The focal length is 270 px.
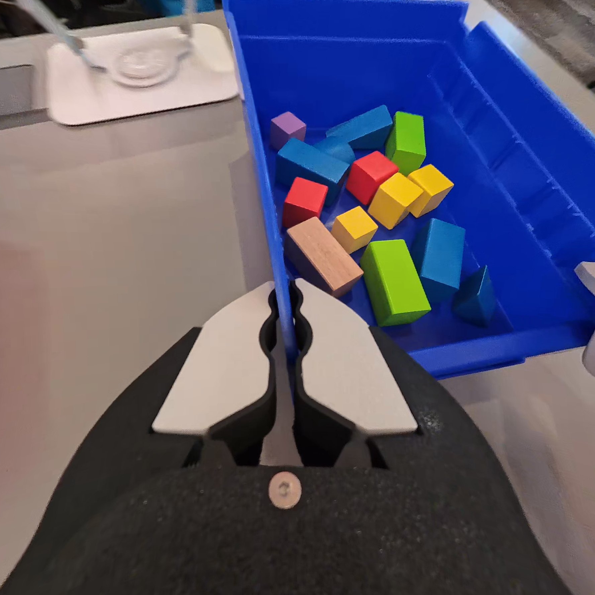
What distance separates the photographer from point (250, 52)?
23.1cm

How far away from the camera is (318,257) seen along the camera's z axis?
0.647 feet

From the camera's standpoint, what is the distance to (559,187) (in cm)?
18.6

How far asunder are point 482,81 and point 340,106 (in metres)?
0.124

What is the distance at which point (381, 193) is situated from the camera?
23.7 centimetres

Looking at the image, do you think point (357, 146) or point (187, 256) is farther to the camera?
point (357, 146)

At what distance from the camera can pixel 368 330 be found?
0.094m

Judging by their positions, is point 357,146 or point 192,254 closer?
point 192,254

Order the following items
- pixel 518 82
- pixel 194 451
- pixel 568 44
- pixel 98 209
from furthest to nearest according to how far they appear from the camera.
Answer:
pixel 568 44 → pixel 98 209 → pixel 518 82 → pixel 194 451

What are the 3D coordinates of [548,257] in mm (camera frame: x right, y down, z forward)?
(176, -28, 196)

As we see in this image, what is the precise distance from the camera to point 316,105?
0.283m

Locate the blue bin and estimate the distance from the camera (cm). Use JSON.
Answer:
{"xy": [350, 62], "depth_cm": 25.7}

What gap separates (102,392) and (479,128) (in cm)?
37.5

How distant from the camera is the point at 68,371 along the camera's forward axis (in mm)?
206

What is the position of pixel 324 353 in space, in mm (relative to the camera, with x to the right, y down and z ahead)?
(8, 18, 84)

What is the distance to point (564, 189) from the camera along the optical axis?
18.4 centimetres

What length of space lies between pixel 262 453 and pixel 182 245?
7.66 inches

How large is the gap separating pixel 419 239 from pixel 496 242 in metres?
0.061
